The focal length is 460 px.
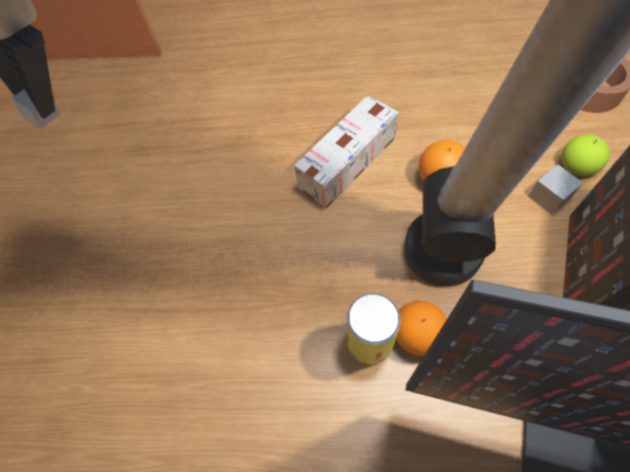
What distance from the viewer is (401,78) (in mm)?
910

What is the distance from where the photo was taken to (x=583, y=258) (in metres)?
0.65

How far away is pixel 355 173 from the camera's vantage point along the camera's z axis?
2.601 feet

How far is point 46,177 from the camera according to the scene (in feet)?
2.82

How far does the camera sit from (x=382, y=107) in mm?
787

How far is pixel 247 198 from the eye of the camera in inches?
31.73

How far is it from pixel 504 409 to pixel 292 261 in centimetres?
37.3

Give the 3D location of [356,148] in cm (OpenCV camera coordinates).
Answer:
(6.8, -14.5, 75.2)

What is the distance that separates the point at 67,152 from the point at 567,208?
3.009ft

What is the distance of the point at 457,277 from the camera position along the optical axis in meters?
0.68

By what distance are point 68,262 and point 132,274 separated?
122 mm

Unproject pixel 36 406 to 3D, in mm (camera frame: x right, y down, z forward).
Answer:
(-412, 252, 665)

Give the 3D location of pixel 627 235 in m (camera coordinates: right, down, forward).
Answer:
(0.357, -0.001, 0.535)

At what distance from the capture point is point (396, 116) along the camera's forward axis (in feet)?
2.58

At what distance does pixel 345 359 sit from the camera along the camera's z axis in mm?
668
